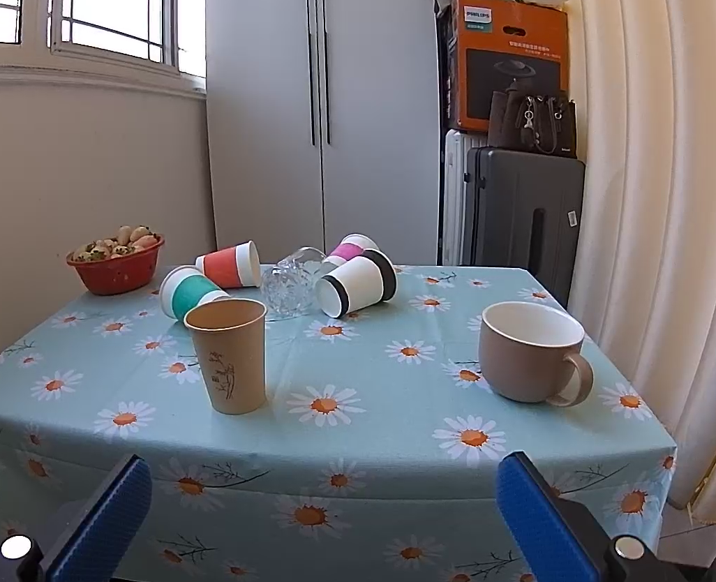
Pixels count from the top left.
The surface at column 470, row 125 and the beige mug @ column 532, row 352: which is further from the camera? surface at column 470, row 125
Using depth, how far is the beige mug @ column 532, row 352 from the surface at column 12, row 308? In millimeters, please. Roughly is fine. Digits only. 983
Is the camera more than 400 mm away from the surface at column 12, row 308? Yes.
